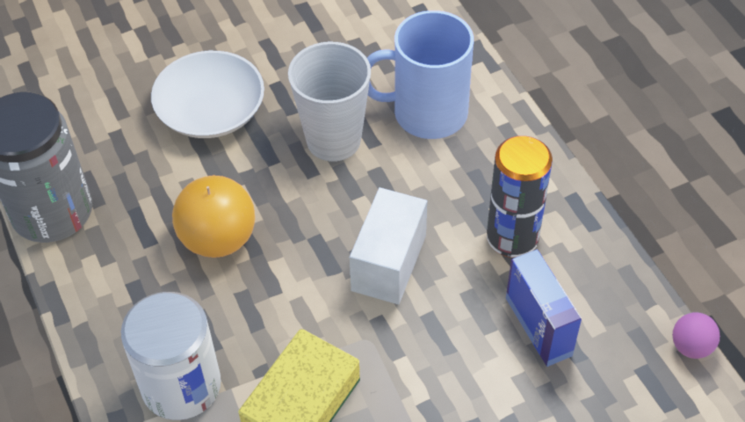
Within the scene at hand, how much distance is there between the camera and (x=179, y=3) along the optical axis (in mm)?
1422

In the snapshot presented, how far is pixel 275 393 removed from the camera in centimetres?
107.3

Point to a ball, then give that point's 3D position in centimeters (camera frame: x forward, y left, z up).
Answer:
(696, 335), at (110.2, -29.7, -11.4)

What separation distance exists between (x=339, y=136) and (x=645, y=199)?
128.2 cm

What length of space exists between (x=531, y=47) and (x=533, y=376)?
1.604 meters

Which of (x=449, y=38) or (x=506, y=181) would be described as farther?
(x=449, y=38)

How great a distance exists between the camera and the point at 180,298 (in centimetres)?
104.8

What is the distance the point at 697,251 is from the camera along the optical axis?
7.570 feet

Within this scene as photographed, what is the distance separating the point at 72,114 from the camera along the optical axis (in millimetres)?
1322

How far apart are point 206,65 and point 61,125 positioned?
0.239m

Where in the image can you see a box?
(542,308)

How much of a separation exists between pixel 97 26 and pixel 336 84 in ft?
1.058

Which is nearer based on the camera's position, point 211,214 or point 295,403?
point 295,403

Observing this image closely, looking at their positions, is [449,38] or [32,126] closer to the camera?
[32,126]

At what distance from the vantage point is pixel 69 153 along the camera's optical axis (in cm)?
115.5

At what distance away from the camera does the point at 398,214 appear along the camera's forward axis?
3.807ft

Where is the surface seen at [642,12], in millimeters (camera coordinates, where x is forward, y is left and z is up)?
(2688, -604, 443)

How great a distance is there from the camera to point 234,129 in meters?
1.270

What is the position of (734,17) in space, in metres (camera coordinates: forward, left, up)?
(2.675, -0.807, 0.431)
